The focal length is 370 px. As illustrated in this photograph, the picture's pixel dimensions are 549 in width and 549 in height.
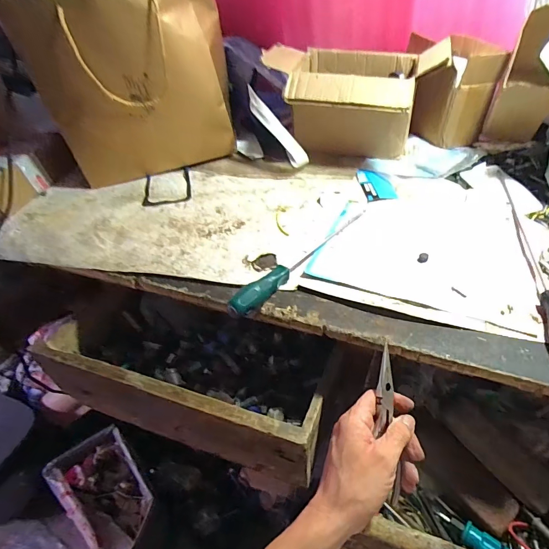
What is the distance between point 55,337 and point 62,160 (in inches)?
13.68

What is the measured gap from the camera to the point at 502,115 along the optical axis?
0.624 m

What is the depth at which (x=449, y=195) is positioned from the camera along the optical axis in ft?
1.955

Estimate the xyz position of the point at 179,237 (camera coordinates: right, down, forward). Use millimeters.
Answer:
(-137, -52, 568)

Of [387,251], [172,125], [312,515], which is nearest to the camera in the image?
[312,515]

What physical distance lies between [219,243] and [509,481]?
0.483 metres

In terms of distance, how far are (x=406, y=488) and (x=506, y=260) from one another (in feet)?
1.056

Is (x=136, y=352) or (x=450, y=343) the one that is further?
(x=136, y=352)

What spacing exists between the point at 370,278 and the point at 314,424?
19.7 centimetres

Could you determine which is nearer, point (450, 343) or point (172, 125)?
point (450, 343)

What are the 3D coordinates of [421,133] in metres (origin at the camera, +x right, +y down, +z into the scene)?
(0.292, -0.277, 0.727)

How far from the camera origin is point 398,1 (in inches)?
28.19

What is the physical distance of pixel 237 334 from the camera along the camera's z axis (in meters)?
0.562

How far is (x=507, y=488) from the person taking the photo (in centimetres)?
40.4

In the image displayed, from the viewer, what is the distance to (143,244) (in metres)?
0.565

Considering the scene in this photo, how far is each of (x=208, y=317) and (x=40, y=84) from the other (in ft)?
1.355

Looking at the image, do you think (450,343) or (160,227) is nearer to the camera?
(450,343)

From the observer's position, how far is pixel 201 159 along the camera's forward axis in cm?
72.1

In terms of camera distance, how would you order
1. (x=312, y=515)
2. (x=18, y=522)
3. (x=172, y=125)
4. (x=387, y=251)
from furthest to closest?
(x=18, y=522)
(x=172, y=125)
(x=387, y=251)
(x=312, y=515)

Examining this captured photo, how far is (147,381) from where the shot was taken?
1.555 ft

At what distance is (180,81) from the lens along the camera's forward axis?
616mm

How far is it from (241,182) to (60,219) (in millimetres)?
294

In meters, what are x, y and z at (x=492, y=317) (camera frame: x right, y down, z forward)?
(0.255, 0.051, 0.410)
